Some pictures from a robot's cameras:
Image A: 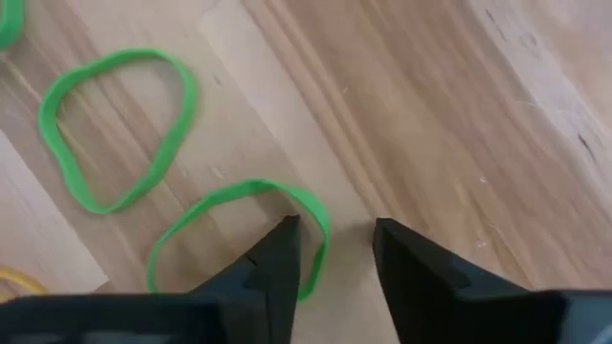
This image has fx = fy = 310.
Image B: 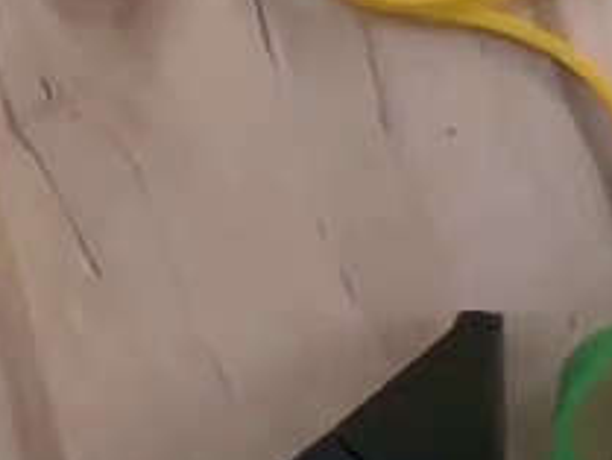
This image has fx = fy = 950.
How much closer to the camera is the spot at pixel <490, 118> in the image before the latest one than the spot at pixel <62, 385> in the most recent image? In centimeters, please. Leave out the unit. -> 3.6
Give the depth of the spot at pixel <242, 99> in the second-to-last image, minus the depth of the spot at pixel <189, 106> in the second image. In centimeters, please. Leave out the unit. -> -2.4
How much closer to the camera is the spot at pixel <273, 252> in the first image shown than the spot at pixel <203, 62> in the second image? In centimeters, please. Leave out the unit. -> 4.6
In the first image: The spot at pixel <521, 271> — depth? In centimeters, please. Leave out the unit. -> 9.5
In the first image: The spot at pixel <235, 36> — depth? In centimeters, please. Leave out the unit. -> 9.5
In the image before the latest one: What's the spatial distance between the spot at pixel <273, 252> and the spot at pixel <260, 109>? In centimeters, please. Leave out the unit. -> 4.5
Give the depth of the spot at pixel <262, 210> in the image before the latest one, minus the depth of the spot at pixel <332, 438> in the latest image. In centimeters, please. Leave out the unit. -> 2.5
